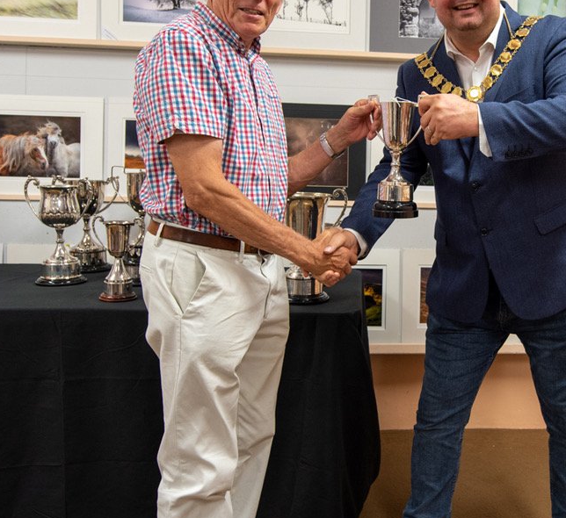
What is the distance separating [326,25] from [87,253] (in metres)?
1.63

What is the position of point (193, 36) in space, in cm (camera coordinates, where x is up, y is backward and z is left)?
(51, -159, 20)

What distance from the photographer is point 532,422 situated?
370cm

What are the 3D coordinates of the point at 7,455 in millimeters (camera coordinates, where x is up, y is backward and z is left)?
(-663, -2335, 928)

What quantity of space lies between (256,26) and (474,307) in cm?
105

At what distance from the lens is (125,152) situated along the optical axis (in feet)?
11.4

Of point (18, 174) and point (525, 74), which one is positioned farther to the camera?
point (18, 174)

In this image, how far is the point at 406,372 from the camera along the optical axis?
12.0ft

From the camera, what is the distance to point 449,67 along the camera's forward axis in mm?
2114

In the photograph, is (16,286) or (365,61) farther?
(365,61)

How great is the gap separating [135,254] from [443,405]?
52.7 inches

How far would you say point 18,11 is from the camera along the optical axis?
3386 millimetres

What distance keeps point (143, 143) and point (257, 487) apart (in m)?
1.02

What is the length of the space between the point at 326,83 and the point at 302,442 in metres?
1.94

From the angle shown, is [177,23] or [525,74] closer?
[177,23]

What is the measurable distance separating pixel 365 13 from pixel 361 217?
66.0 inches

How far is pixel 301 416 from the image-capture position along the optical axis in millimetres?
2360

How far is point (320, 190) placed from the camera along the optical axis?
3.55 metres

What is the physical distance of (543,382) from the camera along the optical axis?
7.04 feet

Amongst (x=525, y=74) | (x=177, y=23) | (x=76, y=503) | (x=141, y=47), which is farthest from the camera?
(x=141, y=47)

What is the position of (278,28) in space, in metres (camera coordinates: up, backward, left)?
(1.15, -3.45, 0.02)

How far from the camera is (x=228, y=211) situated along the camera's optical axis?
1.59 metres

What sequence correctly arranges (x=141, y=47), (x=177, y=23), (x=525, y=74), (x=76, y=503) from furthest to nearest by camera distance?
(x=141, y=47), (x=76, y=503), (x=525, y=74), (x=177, y=23)
